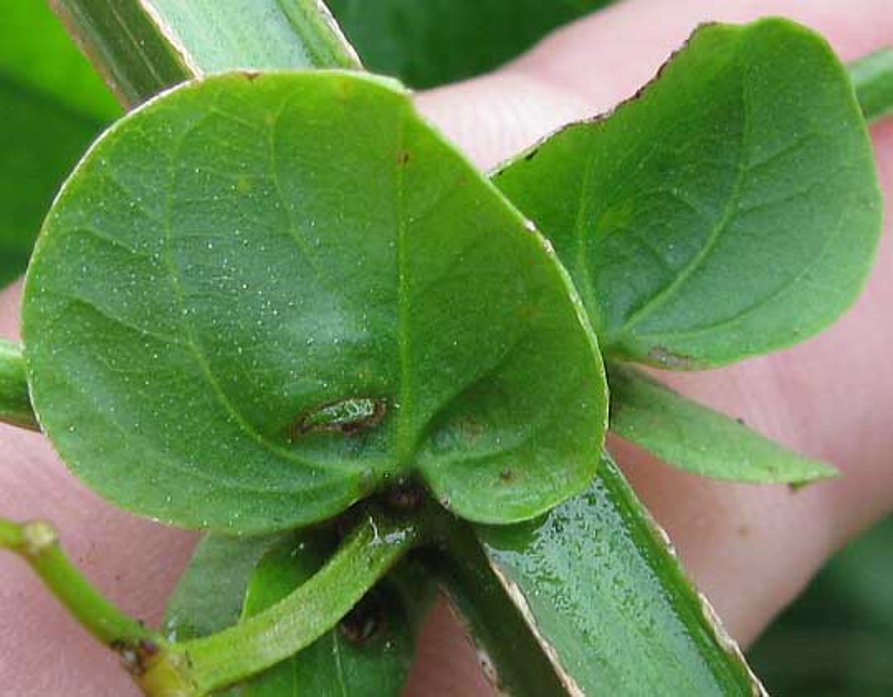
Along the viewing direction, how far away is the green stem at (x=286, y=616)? approx. 10.9 centimetres
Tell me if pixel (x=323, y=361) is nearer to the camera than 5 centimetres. nope
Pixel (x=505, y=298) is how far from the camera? approx. 10.8 centimetres
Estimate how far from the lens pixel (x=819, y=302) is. approx. 12.9 centimetres
